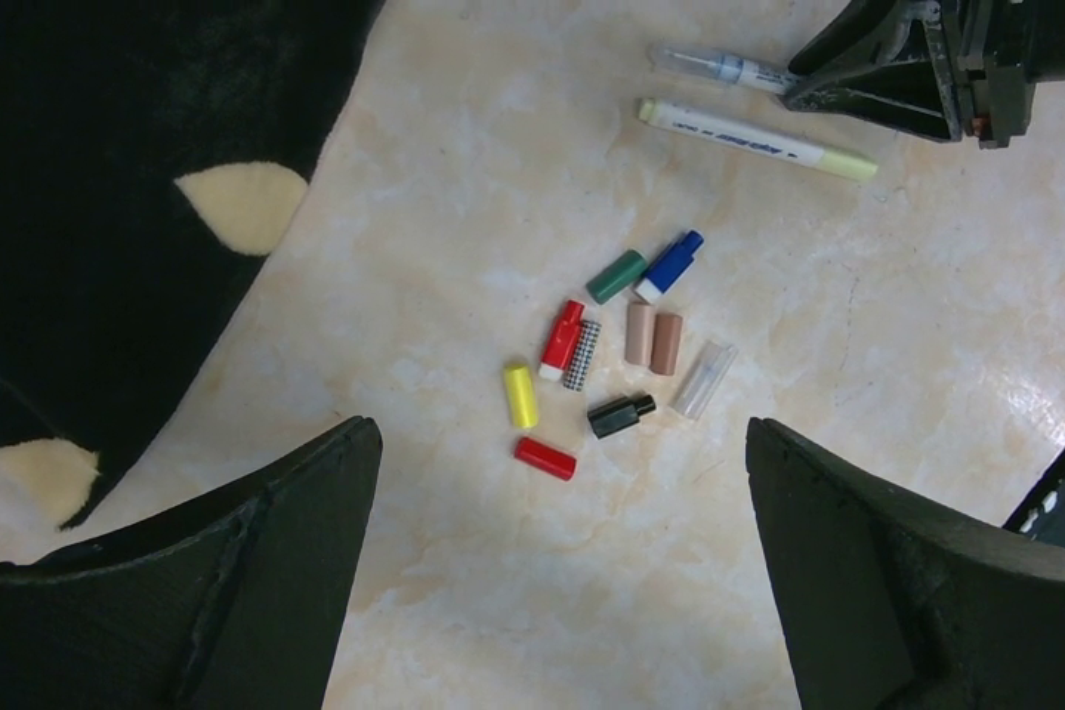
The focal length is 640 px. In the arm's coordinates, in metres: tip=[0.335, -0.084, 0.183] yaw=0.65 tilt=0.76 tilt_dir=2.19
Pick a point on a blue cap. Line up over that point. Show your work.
Blue cap: pixel (673, 259)
Going straight down, the gripper lands at: (548, 359)
Offset right in the picture ~ 0.061 m
Offset up in the picture ~ 0.048 m
Picture right, in the arm's axes = (cos(yaw), sin(yaw)) = (cos(0.65), sin(0.65)) = (0.796, 0.605)
Picture up, in the arm's axes = (-sin(yaw), cos(yaw)) = (-0.605, 0.796)
Move = offset right * picture right + offset up * picture up = 0.061 * (0.796, 0.605) + 0.048 * (-0.605, 0.796) = (0.020, 0.075) m
Goal = tip + move = (0.335, -0.084) + (0.020, 0.075) = (0.355, -0.009) m
Distance to move = sqrt(0.020**2 + 0.075**2) = 0.078 m
Lined up before the move (within 0.02 m)? 0.078 >= 0.02, so no
